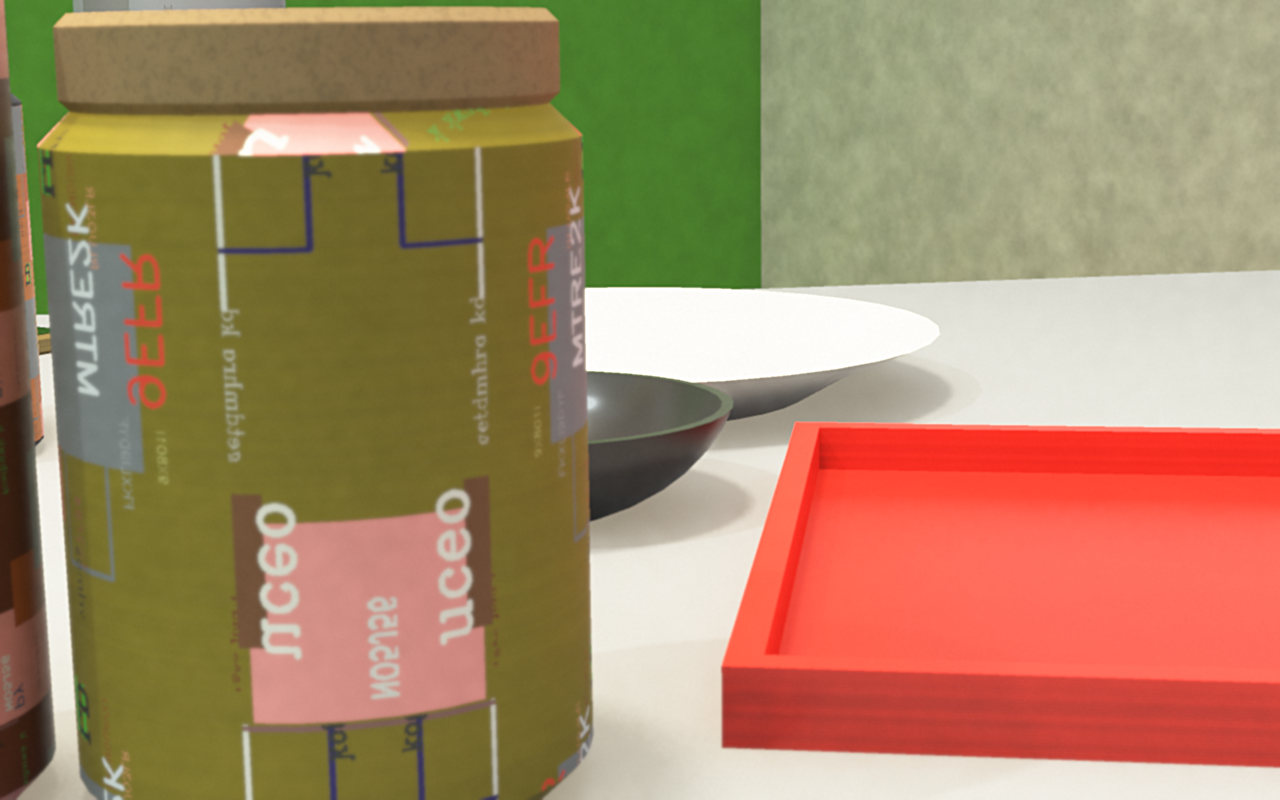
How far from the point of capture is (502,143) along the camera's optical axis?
0.953 ft

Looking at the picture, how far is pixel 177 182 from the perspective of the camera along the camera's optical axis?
0.28 metres

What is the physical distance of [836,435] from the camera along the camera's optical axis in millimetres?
552

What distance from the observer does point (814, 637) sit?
40.0 centimetres

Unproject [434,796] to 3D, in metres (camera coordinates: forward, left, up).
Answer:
(0.298, 0.031, -0.060)

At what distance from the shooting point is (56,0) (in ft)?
10.29

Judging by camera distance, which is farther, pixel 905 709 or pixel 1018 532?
pixel 1018 532

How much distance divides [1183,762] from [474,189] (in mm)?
156

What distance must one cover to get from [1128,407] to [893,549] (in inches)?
8.52

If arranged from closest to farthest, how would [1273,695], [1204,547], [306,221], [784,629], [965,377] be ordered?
[306,221] → [1273,695] → [784,629] → [1204,547] → [965,377]

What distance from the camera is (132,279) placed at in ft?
0.93

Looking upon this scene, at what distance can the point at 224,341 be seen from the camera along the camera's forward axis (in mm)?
281

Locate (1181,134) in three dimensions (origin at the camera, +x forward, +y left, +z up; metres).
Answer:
(3.038, -0.830, 0.407)

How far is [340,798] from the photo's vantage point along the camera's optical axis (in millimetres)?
294

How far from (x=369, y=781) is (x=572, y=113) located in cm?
344.3

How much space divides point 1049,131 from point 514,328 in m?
3.08

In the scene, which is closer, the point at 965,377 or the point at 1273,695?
the point at 1273,695
